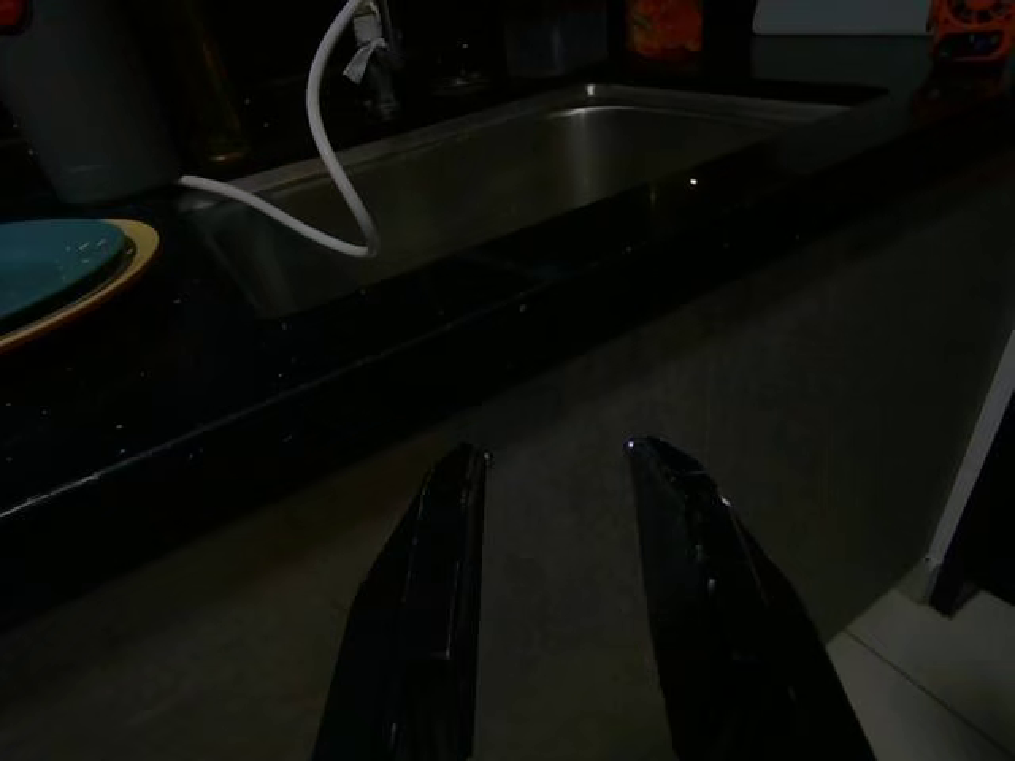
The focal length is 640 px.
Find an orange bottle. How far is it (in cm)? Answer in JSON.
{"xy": [663, 27], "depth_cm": 76.3}
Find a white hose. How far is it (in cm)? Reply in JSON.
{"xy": [199, 183], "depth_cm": 60.0}
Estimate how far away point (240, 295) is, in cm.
34.8
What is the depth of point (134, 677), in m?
0.300
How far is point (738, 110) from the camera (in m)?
0.652
